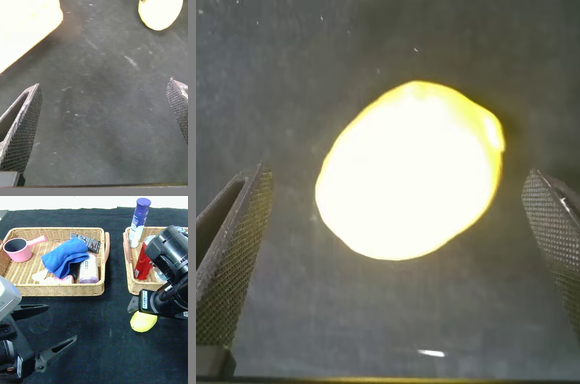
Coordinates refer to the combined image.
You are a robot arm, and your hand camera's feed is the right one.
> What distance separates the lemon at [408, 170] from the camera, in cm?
12.7
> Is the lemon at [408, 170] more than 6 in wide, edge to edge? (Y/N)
N
